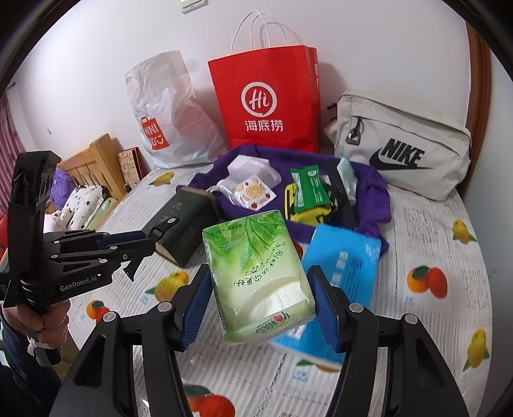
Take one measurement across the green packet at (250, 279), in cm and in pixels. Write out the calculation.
True size: about 5.1 cm
Endpoints: (213, 290), (302, 266)
Apparent size = sqrt((302 - 213)^2 + (290 - 266)^2) = 92 px
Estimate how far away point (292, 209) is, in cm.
31.4
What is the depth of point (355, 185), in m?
0.348
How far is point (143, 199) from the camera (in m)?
0.460
